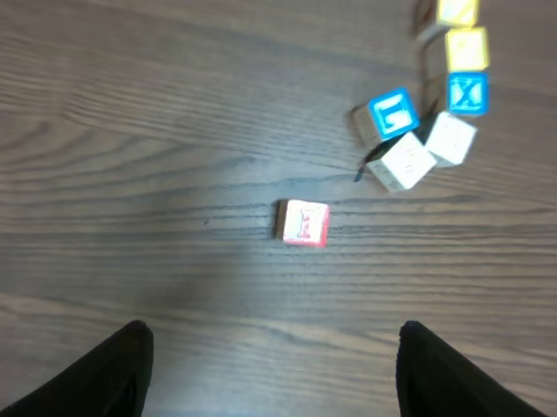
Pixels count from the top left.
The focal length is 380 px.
**If this picture were rotated 180 degrees, would the yellow-faced cube located at (439, 22) end up to the right or left of the small cube located at (303, 214)?**
left

**Suppose the image is a map with north at the bottom. Is the small cube located at (303, 214) north of the yellow-faced cube located at (439, 22)?**
yes

**Imagine a barrier running down the left edge of the frame. Which would be nearer to it sideways, the small cube located at (303, 214) or the yellow-faced cube located at (439, 22)?**
the small cube

**If you read the image row by row starting at the bottom edge, which of the yellow-faced cube located at (439, 22) or the small cube located at (303, 214) comes up first?**
the small cube

